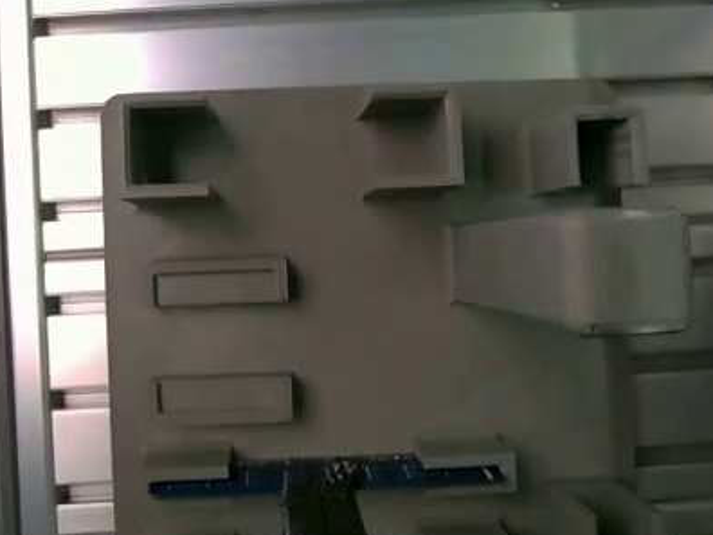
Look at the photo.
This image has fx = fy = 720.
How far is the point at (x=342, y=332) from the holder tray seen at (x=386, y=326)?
Best guess: 1.8 cm.

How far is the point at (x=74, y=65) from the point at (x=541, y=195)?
Best guess: 20.5 cm.

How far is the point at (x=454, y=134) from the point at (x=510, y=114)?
Best guess: 5.4 cm.

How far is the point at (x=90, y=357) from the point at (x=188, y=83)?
Best guess: 12.3 cm.

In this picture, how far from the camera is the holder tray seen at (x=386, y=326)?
Looks like 30.1 cm.

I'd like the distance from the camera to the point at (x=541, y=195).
About 30.7 cm.

